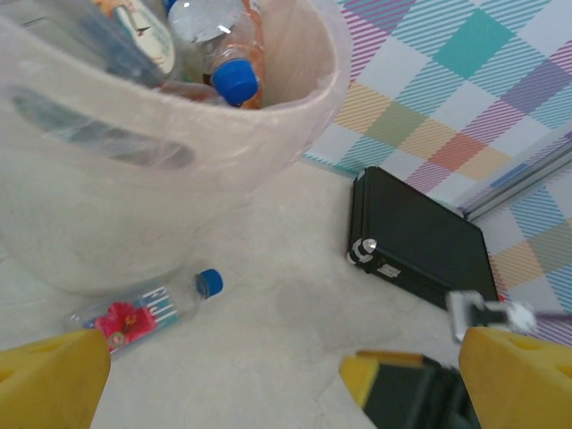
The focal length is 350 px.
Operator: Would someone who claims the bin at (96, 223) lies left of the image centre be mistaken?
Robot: no
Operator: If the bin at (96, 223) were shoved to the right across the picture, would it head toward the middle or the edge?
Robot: the middle
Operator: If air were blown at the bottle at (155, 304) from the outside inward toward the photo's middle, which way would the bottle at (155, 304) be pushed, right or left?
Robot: right
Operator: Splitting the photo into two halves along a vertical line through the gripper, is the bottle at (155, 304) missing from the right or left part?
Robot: right
